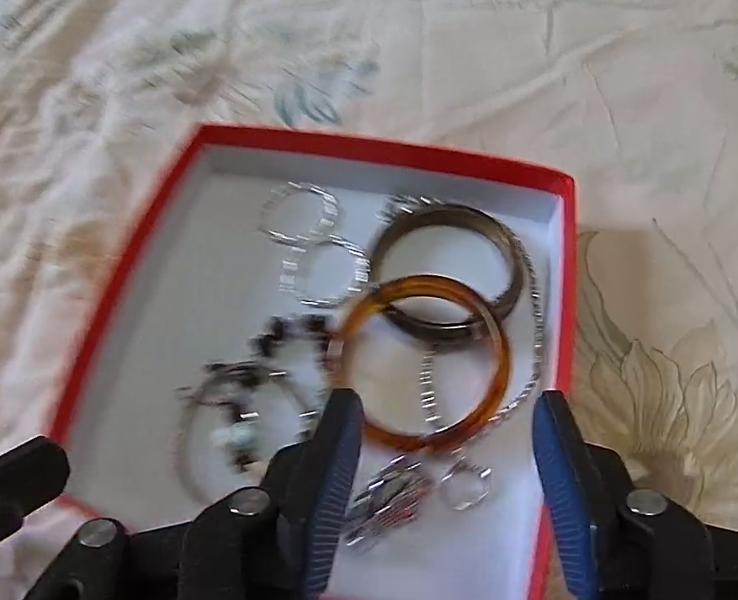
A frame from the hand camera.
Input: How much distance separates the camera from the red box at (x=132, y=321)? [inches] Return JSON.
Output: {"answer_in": 9.6}
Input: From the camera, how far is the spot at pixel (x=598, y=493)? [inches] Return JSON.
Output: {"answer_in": 3.1}
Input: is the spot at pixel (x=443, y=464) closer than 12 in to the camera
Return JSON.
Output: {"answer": true}
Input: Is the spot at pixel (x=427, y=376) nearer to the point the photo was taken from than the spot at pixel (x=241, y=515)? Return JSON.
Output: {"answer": false}
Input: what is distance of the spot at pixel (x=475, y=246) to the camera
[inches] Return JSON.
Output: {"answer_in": 10.0}
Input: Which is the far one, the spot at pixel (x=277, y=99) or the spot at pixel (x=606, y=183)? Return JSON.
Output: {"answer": "spot at pixel (x=277, y=99)"}
